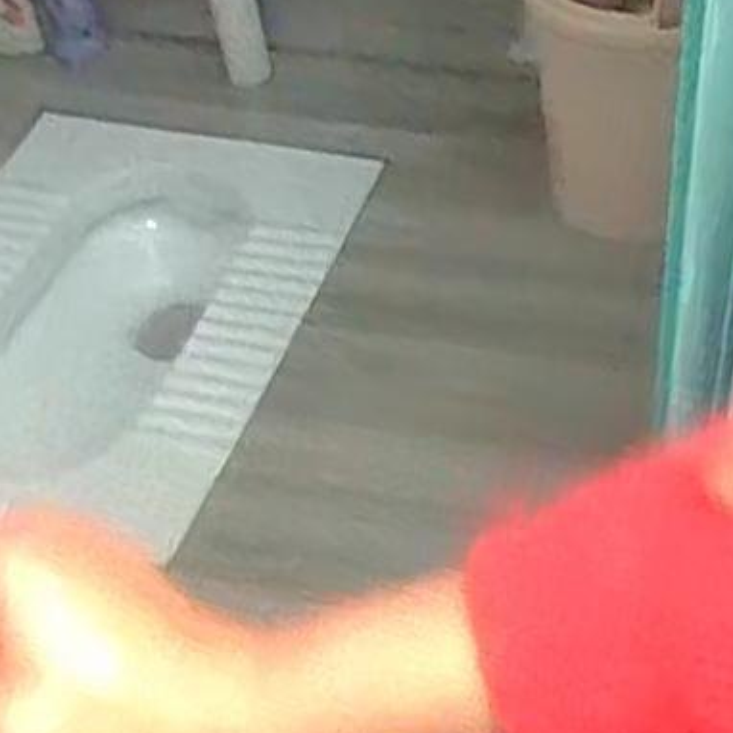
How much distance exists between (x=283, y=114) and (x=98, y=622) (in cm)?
116.1

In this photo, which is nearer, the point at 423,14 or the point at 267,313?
the point at 267,313

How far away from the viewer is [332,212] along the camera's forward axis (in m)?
1.30

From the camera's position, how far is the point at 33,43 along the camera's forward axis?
156.4 cm

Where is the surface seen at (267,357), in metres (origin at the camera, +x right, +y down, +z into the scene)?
(-0.096, -0.006, 1.211)

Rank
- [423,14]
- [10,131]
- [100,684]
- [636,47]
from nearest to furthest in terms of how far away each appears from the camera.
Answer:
[100,684] < [636,47] < [423,14] < [10,131]

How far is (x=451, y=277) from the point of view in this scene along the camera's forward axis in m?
1.27

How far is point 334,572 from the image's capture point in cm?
97.4

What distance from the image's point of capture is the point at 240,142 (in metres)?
1.39

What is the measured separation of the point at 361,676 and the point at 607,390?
2.706 feet

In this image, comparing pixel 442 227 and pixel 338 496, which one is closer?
pixel 338 496

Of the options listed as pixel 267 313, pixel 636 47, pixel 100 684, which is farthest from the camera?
pixel 267 313

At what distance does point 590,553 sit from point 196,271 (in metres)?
1.10

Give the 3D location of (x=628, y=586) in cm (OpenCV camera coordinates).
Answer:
(6.7, 5.6, 29.6)

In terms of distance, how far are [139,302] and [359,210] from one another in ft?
0.87

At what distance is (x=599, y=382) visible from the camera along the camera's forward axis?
3.593 ft

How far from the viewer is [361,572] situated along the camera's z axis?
3.197 feet

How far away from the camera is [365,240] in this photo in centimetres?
128.3

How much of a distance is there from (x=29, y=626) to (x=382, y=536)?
72.7cm

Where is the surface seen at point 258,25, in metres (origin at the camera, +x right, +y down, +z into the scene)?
(-0.121, -0.386, 1.477)

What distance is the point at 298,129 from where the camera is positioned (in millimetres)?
1386

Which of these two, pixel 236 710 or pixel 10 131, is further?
pixel 10 131

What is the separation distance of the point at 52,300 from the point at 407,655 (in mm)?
1084
